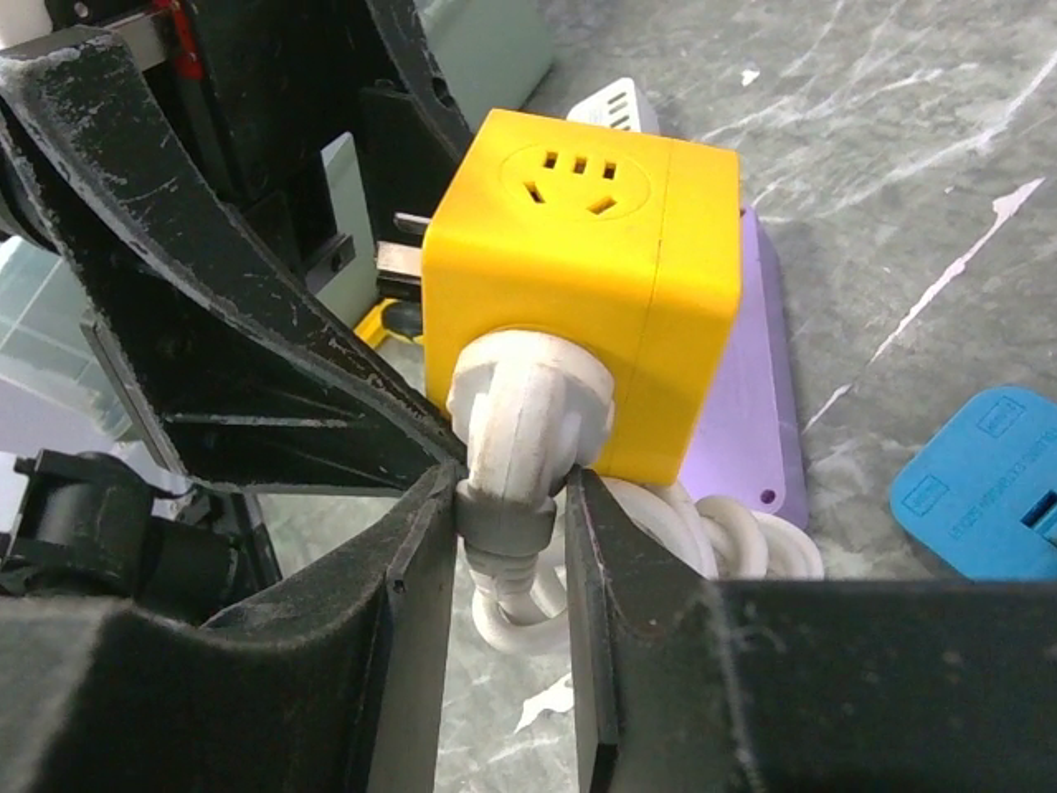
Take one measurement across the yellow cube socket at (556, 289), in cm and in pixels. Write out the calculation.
Actual size ≈ 5.7 cm
Edges: (423, 261), (730, 326)
Apparent size = √((730 − 423)² + (326 − 261)²) = 314 px
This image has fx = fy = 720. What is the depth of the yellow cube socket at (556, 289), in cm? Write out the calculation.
Distance from the camera = focal length × actual size ÷ apparent size = 720 × 5.7 ÷ 314 = 13.1 cm
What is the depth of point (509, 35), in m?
0.51
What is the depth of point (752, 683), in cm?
3.2
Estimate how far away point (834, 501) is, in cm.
28.8
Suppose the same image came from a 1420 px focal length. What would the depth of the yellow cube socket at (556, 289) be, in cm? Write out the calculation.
Distance from the camera = focal length × actual size ÷ apparent size = 1420 × 5.7 ÷ 314 = 25.8 cm
